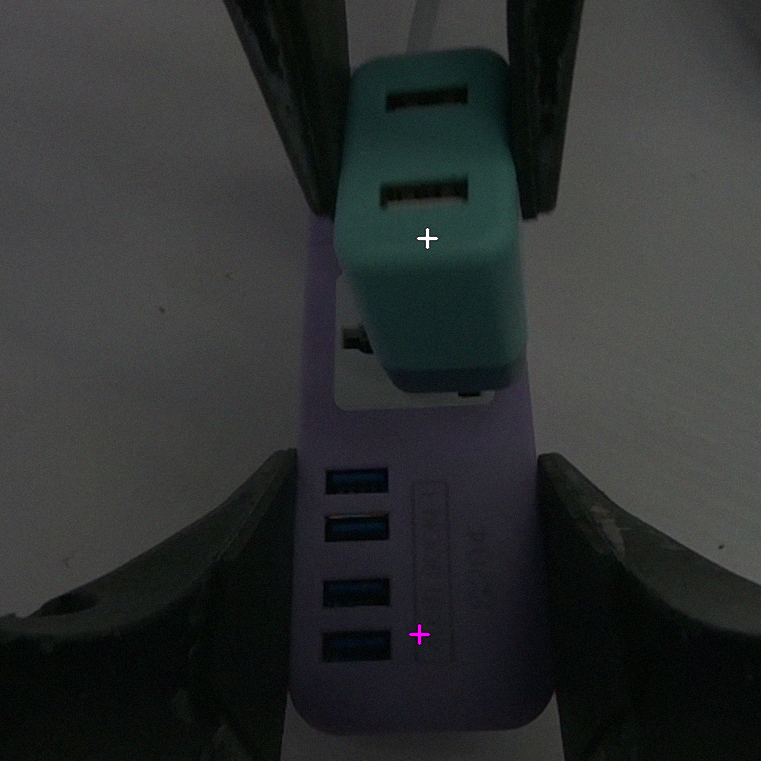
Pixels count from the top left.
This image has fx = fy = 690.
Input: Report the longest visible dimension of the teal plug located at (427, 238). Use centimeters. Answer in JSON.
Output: {"estimate_cm": 5.5}
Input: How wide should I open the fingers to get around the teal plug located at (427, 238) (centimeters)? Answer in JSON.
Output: {"estimate_cm": 2.5}
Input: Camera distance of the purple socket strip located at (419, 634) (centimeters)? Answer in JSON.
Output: {"estimate_cm": 12.3}
